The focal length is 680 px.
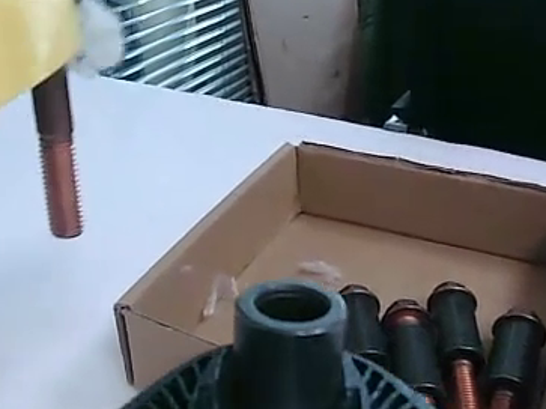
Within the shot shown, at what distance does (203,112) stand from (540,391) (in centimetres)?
33.2

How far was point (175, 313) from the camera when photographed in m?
0.273

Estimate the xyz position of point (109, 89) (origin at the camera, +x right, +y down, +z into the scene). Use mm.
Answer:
(-127, -89, 545)

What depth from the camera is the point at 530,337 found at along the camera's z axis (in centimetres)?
25.0

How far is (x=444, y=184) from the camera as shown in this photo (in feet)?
1.104

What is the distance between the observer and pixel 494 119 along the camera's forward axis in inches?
26.36

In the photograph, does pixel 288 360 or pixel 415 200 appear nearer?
pixel 288 360

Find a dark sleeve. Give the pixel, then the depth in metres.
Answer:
(286, 387), 0.116 metres

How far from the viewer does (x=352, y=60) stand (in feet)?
5.170

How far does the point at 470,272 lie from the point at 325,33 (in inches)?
46.67

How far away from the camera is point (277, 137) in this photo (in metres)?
0.460

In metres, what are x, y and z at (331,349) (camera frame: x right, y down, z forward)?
(0.010, 0.025, 0.116)

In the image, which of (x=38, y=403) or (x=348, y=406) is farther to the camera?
(x=38, y=403)

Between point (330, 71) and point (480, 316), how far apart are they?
1247mm

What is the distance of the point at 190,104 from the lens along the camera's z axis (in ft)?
1.694

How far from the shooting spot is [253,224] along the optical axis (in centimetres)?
33.1

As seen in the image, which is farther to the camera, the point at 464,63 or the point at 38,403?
the point at 464,63

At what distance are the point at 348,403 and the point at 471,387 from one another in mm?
134

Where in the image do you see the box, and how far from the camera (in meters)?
[173,310], 0.273 meters
